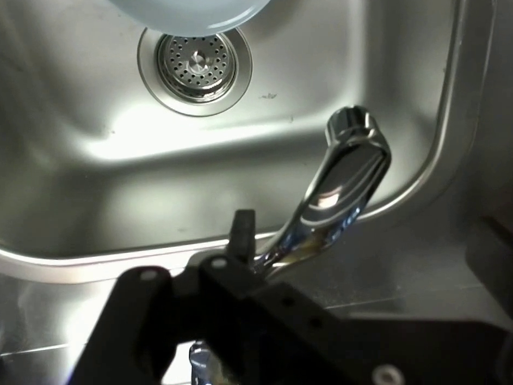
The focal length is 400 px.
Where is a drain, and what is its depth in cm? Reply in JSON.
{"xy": [195, 68], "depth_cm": 44.7}
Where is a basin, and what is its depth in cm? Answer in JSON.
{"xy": [88, 176], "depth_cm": 46.3}
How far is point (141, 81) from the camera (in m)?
0.449
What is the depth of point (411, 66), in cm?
40.3
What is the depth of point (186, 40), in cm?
42.8
